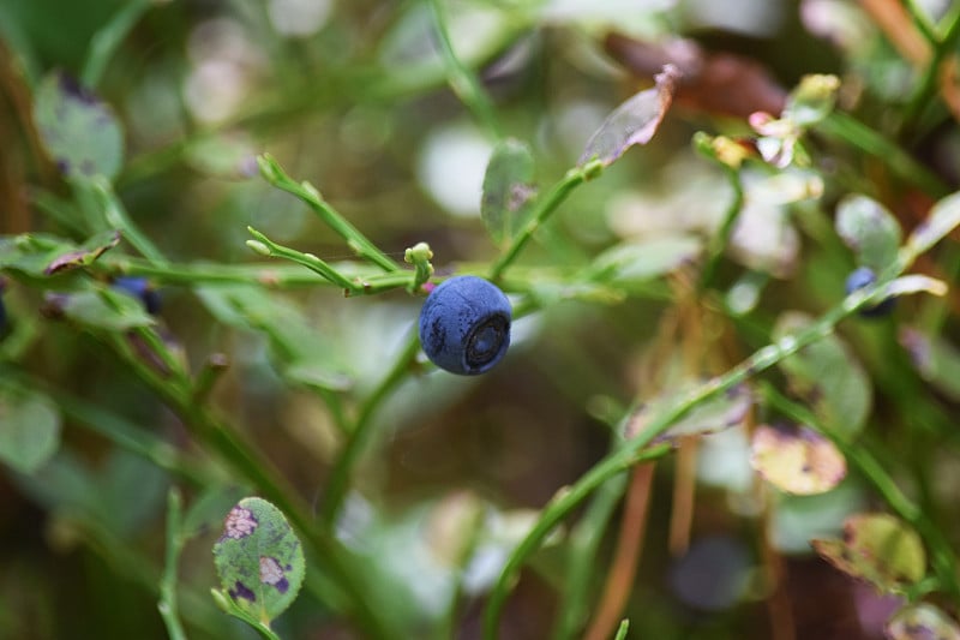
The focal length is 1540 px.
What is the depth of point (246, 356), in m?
0.210
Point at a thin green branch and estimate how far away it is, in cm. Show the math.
Location: (649, 435)
Edges: (484, 615), (880, 287)
Apparent span = √((880 − 484)² + (615 − 287)²) = 514 px
Physical span ≈ 4.4 cm
Distance = focal length × physical span ÷ apparent span = 1540 × 4.4 ÷ 514 = 13.2 cm
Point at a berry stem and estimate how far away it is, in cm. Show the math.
Location: (325, 213)
Edges: (257, 157), (399, 270)
Apparent span = √((399 − 257)² + (270 − 157)²) = 181 px
Physical span ≈ 1.4 cm
Distance = focal length × physical span ÷ apparent span = 1540 × 1.4 ÷ 181 = 11.9 cm
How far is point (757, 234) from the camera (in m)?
0.162
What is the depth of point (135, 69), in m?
0.225
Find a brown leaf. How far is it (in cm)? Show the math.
Location: (705, 76)
Edges: (604, 42), (784, 102)
Apparent span = √((784 − 604)² + (102 − 42)²) = 190 px
Physical span ≈ 2.0 cm
Distance = focal length × physical span ÷ apparent span = 1540 × 2.0 ÷ 190 = 16.2 cm
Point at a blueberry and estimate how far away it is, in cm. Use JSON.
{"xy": [466, 326], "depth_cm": 11.5}
